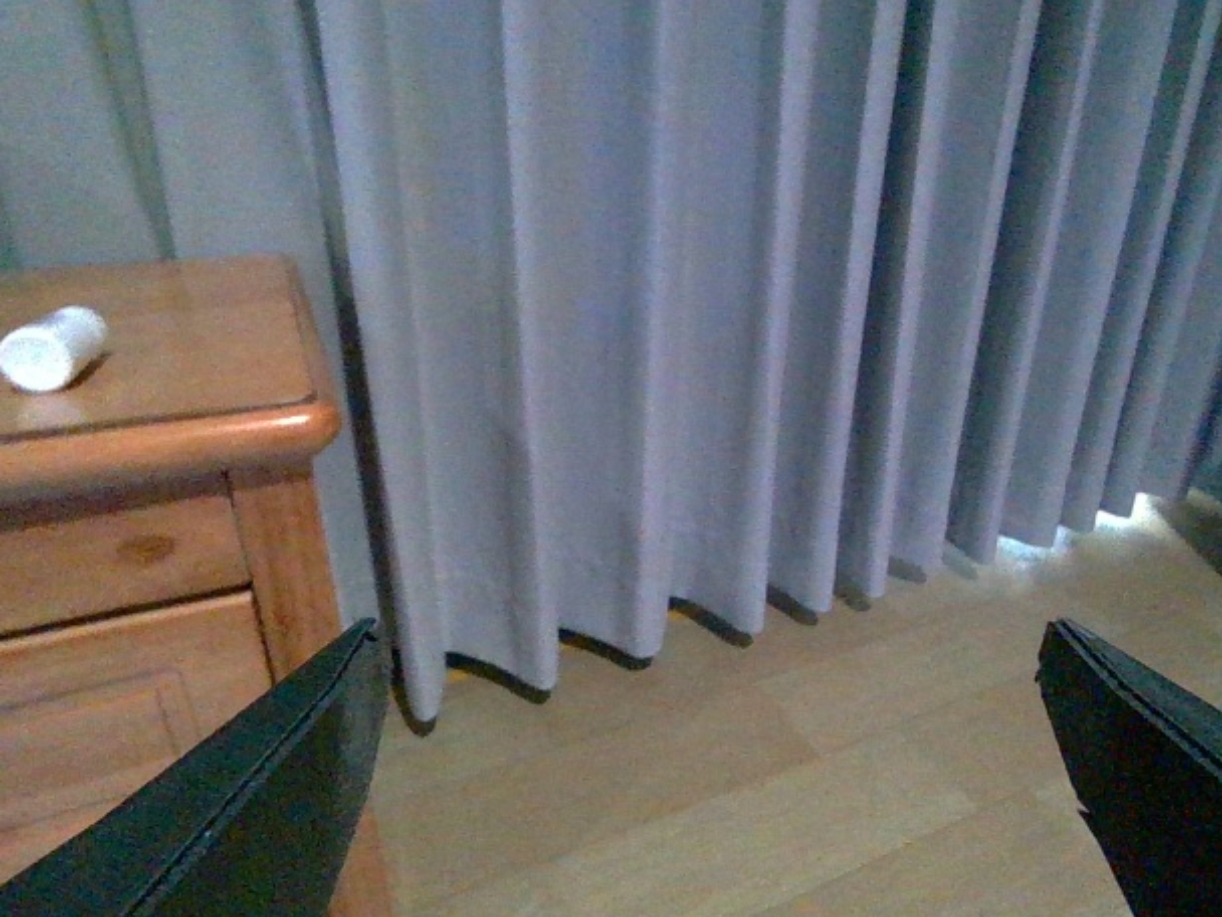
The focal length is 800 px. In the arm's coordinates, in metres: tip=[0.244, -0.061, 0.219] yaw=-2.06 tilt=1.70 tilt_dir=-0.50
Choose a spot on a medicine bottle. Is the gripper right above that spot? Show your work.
Medicine bottle: at (55, 346)
Where the gripper would land: below the image
Gap right in the image ≈ -0.285 m
Gap up in the image ≈ 0.283 m
Image right, in the arm's axes = (cos(yaw), sin(yaw)) = (cos(-2.06), sin(-2.06)) = (-0.470, -0.883)
Image up, in the arm's axes = (-sin(yaw), cos(yaw)) = (0.883, -0.470)
Move = gap right × image right + gap up × image up = -0.285 × (-0.470, -0.883) + 0.283 × (0.883, -0.470) = (0.384, 0.119) m
Goal = tip + move = (0.244, -0.061) + (0.384, 0.119) = (0.628, 0.058) m
Distance to move = √(0.384² + 0.119²) = 0.402 m
Lined up (within 0.02 m)? 0.402 ≥ 0.02, so no
